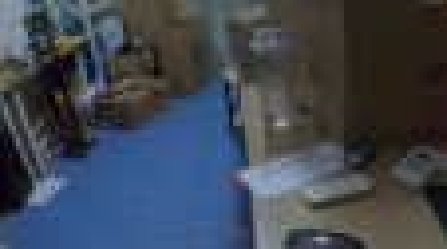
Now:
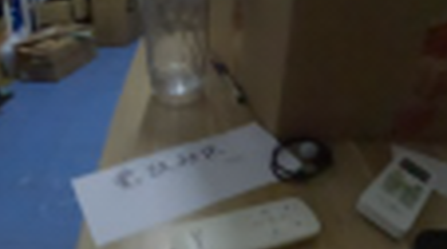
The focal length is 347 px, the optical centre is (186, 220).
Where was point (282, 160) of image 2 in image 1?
[349, 157]
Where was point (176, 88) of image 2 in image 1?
[280, 123]
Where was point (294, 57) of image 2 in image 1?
[349, 99]
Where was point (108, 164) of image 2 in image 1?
[254, 164]
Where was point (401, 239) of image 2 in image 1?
[417, 190]
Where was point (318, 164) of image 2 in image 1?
[368, 157]
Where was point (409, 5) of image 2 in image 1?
[408, 59]
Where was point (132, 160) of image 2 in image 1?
[267, 161]
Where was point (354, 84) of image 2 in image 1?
[383, 111]
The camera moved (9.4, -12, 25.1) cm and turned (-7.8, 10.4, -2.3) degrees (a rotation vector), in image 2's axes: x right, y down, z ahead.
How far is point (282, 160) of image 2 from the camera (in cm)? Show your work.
Match in image 1: (349, 157)
Lens distortion: too large to triangulate
Depth ≈ 33.8 cm
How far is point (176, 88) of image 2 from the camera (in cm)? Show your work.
Match in image 1: (280, 123)
Lens distortion: too large to triangulate
Depth ≈ 41.2 cm
